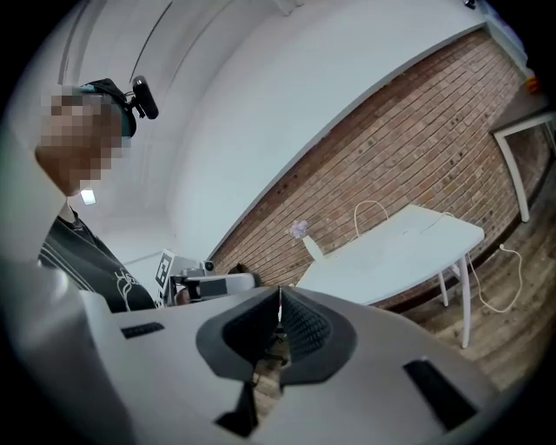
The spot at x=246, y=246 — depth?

Maybe 5 feet.

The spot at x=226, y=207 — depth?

Maybe 4 feet.

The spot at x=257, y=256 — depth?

Maybe 5 feet.

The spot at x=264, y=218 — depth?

Maybe 4 feet.

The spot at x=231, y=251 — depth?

Maybe 5 feet.

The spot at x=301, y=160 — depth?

Maybe 3 feet.

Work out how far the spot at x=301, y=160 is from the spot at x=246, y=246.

3 feet or so.

